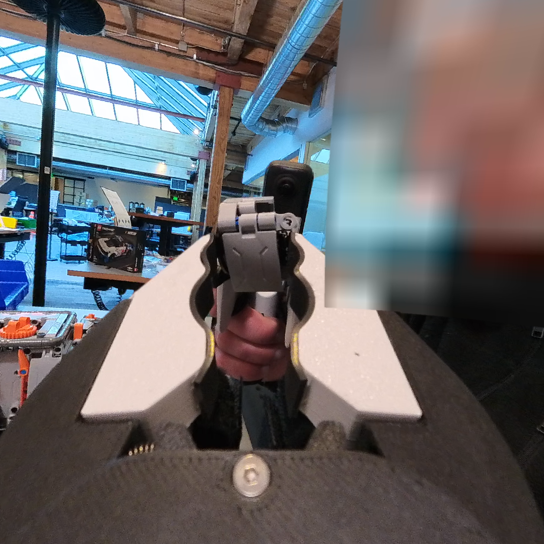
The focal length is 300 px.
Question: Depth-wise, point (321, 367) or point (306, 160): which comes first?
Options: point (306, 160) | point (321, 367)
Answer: point (321, 367)

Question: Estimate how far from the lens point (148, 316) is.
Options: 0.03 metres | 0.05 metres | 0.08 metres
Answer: 0.08 metres

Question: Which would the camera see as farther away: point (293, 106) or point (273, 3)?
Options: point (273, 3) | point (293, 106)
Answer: point (293, 106)

